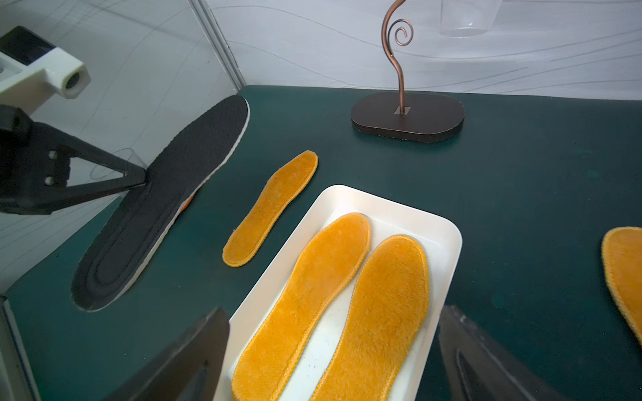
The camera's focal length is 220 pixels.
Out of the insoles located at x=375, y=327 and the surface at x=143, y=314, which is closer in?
The insoles located at x=375, y=327.

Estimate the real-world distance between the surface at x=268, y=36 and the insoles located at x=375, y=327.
It comes to 715 mm.

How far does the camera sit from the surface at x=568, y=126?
It's 370 mm away.

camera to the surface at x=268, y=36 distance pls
About 638 mm.

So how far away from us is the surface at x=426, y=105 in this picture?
Approximately 460 mm.

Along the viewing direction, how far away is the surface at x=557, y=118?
I'd estimate 385 mm.

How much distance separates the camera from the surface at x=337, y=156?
Roughly 449 mm from the viewpoint.

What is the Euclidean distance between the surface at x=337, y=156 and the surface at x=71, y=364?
My estimate is 486 mm.

